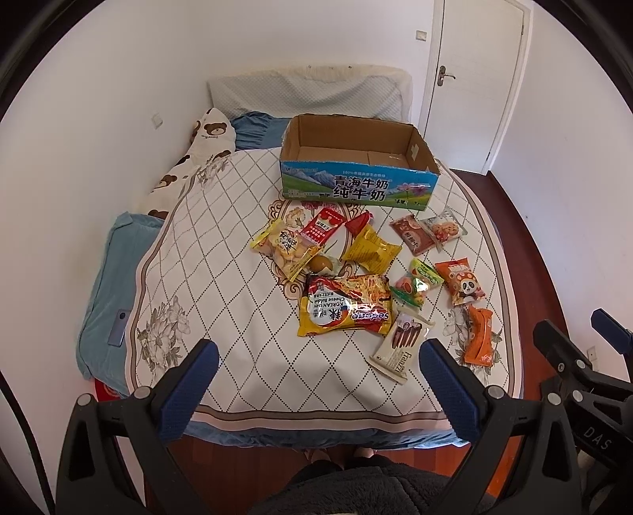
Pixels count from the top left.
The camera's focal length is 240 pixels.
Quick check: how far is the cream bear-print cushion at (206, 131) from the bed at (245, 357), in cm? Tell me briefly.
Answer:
Roughly 150.9 centimeters in a straight line.
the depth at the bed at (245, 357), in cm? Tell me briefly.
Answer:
Around 37.4 centimeters.
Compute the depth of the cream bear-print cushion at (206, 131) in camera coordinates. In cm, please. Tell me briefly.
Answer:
128.0 centimeters or so.
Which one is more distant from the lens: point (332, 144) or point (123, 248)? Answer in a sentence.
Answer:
Point (123, 248), it's more distant.
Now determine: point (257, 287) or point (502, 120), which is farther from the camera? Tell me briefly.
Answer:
Probably point (502, 120).
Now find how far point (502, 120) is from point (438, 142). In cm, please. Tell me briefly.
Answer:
Around 70.0 centimeters.
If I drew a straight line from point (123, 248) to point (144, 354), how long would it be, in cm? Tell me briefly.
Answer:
Estimated: 70.1 centimeters.
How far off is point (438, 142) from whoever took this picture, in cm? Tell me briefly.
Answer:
Roughly 172.8 centimeters from the viewpoint.
